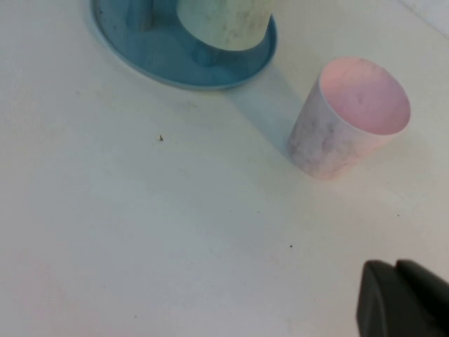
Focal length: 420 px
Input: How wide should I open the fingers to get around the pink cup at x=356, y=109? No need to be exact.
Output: 7 cm
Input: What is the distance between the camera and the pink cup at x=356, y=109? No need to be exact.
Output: 37 cm
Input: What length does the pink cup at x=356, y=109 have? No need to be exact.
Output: 10 cm
